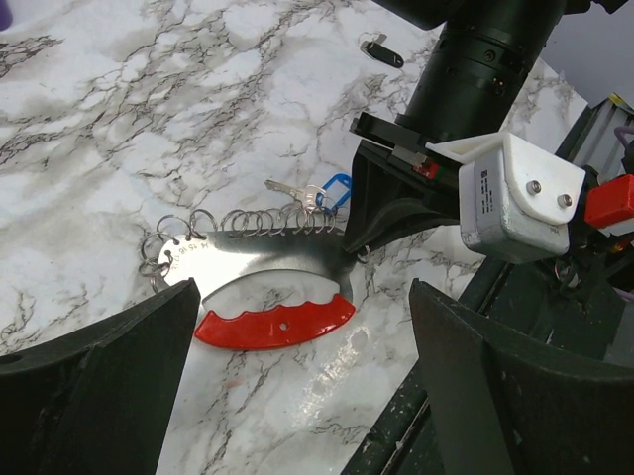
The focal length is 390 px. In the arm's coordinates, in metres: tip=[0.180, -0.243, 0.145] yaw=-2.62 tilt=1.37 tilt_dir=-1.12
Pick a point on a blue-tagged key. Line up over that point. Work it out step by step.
Blue-tagged key: at (333, 189)
Going straight down, the gripper lands at: (241, 355)
Gap right in the image ≈ 0.065 m
Gap up in the image ≈ 0.145 m
Image right, in the arm's axes = (cos(yaw), sin(yaw)) = (cos(-2.62), sin(-2.62)) = (-0.867, -0.498)
Image up, in the arm's axes = (-sin(yaw), cos(yaw)) = (0.498, -0.867)
Move = gap right × image right + gap up × image up = 0.065 × (-0.867, -0.498) + 0.145 × (0.498, -0.867) = (0.016, -0.158) m
Target = tip + move = (0.180, -0.243) + (0.016, -0.158) = (0.196, -0.401) m
Distance to move = √(0.016² + (-0.158)²) = 0.159 m
Already lined up (within 0.02 m)? 0.159 ≥ 0.02, so no
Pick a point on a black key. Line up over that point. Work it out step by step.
Black key: at (383, 51)
Going straight down, the gripper lands at: (241, 355)
Gap right in the image ≈ 0.125 m
Gap up in the image ≈ 0.344 m
Image right, in the arm's axes = (cos(yaw), sin(yaw)) = (cos(-2.62), sin(-2.62)) = (-0.867, -0.498)
Image up, in the arm's axes = (-sin(yaw), cos(yaw)) = (0.498, -0.867)
Move = gap right × image right + gap up × image up = 0.125 × (-0.867, -0.498) + 0.344 × (0.498, -0.867) = (0.063, -0.360) m
Target = tip + move = (0.180, -0.243) + (0.063, -0.360) = (0.243, -0.603) m
Distance to move = √(0.063² + (-0.360)²) = 0.365 m
Already lined up (within 0.02 m)? 0.365 ≥ 0.02, so no
